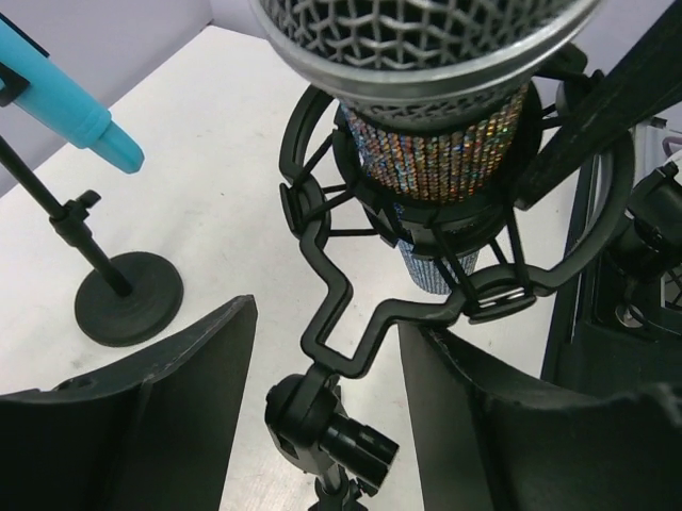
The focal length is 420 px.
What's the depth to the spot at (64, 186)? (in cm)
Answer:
Maybe 56.5 centimeters.
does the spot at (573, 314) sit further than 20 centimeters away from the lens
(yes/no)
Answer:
Yes
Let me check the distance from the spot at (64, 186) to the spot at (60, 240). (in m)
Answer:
Approximately 0.093 meters.
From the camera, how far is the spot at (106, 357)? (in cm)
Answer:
Estimated at 43.6 centimeters.
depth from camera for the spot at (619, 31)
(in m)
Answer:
Maybe 0.583 meters.
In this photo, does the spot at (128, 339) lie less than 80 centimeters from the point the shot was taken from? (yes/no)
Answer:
Yes
